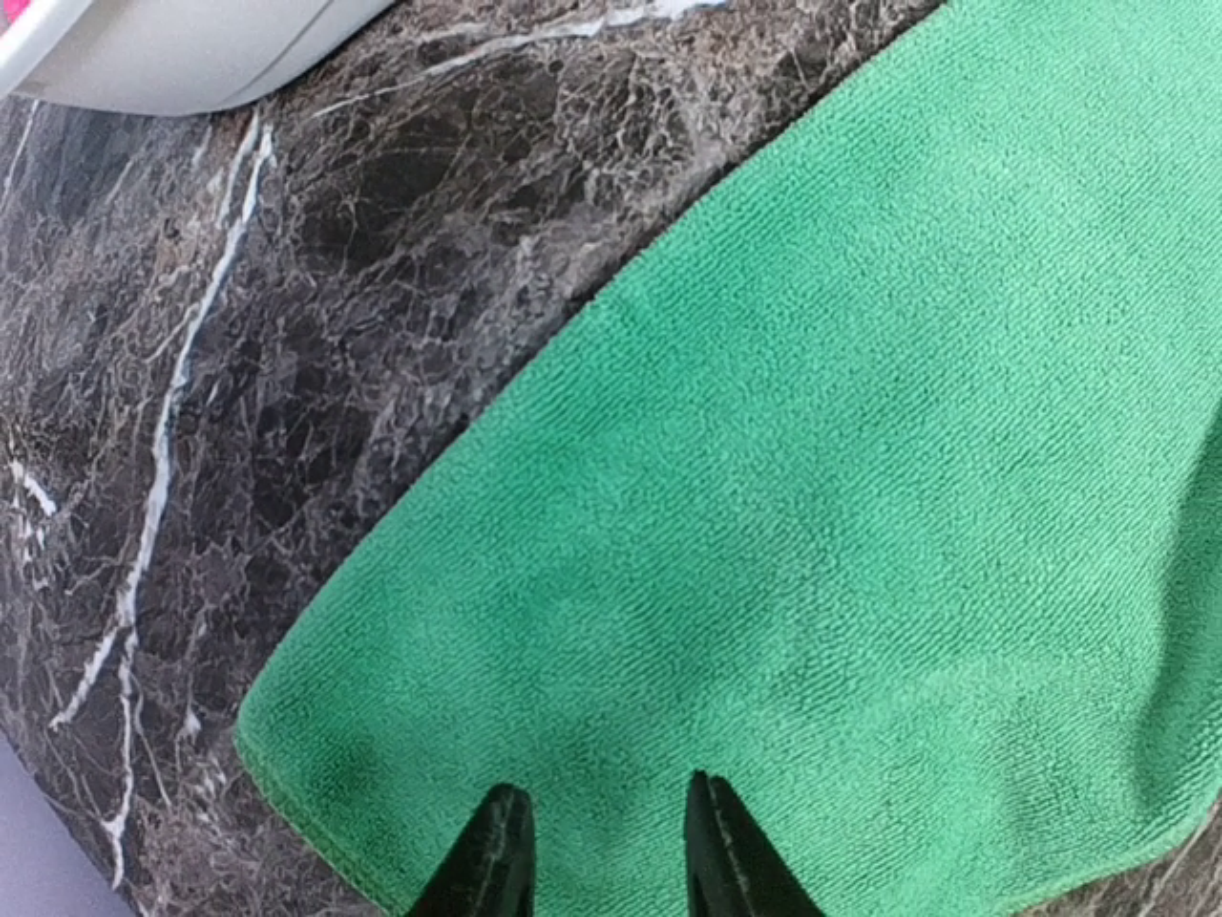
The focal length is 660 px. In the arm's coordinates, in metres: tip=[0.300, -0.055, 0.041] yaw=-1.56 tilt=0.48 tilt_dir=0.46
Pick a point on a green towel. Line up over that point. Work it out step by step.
Green towel: at (837, 524)
Going straight down, the gripper lands at: (633, 757)
Offset right in the picture ≈ 0.034 m
Offset up in the picture ≈ 0.043 m
Picture right, in the arm's axes = (cos(yaw), sin(yaw)) = (cos(-1.56), sin(-1.56)) = (0.011, -1.000)
Picture up, in the arm's axes = (-sin(yaw), cos(yaw)) = (1.000, 0.011)
Move = offset right × picture right + offset up × picture up = 0.034 × (0.011, -1.000) + 0.043 × (1.000, 0.011) = (0.043, -0.034) m
Target = tip + move = (0.300, -0.055) + (0.043, -0.034) = (0.343, -0.089) m
Length of the move = √(0.043² + (-0.034)²) = 0.055 m
Lined up before moving (within 0.02 m)? 0.055 ≥ 0.02, so no
